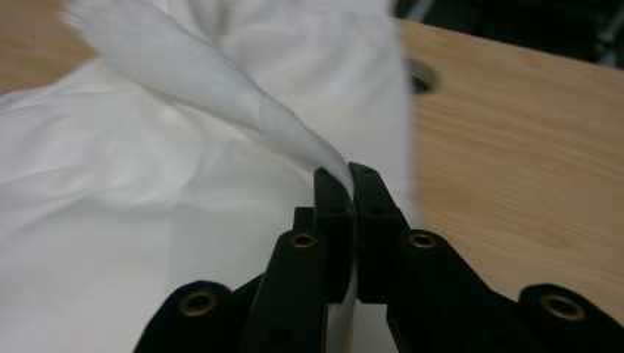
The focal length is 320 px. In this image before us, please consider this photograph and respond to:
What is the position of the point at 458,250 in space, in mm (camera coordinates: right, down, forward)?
(79, 40, 172)

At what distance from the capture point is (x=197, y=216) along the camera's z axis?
176 mm

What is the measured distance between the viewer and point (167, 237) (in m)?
0.170

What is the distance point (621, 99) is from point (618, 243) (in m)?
0.139

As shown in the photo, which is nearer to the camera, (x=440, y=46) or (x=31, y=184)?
(x=31, y=184)

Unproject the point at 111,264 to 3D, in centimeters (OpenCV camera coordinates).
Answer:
(-10.2, 4.5, 16.2)

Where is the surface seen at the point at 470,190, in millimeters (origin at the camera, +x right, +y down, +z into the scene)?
(97, 9, 195)

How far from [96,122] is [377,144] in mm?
187

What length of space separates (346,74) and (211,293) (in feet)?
0.743

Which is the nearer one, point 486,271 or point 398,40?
point 486,271

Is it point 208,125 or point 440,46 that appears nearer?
point 208,125

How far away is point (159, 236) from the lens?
0.560ft

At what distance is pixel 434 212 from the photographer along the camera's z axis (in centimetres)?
18.6

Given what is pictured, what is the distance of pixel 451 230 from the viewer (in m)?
0.179

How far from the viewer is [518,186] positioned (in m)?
0.197

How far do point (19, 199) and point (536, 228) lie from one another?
0.964ft

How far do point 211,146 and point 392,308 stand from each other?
155 millimetres

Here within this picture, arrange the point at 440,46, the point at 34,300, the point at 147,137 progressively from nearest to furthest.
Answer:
the point at 34,300, the point at 147,137, the point at 440,46

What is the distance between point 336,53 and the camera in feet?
0.885

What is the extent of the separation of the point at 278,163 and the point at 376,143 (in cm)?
7.0

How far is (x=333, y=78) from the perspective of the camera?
25.2cm

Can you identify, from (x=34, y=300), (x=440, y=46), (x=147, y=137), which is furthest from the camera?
(x=440, y=46)

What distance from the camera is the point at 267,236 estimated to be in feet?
0.545
